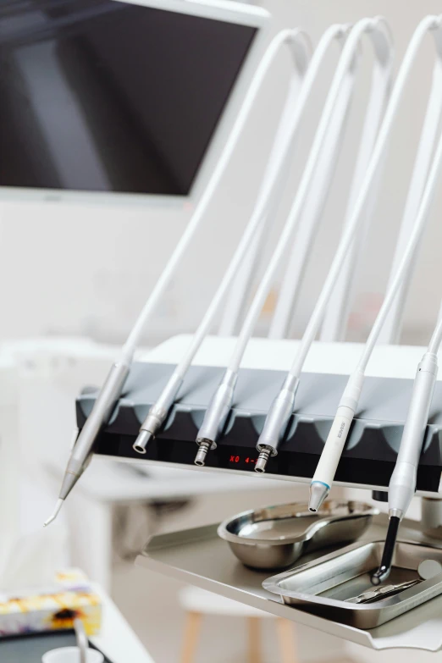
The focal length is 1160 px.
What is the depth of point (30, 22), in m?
1.809
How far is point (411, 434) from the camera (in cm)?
124.5
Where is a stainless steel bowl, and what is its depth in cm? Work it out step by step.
Location: (292, 531)
Edge pixels: (221, 538), (377, 512)
Size in the image = √((377 - 221)² + (538 - 512)²) = 158 px
Physical size ≈ 20.9 cm
Depth = focal length × physical size / size in the image = 1160 × 20.9 / 158 = 153.4 cm
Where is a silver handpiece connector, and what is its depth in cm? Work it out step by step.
Location: (216, 417)
Edge pixels: (197, 464), (232, 371)
Size in the image = √((232 - 197)² + (464 - 371)²) = 99 px
Physical size ≈ 11.6 cm
Depth = focal length × physical size / size in the image = 1160 × 11.6 / 99 = 135.9 cm
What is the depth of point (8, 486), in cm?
201.3
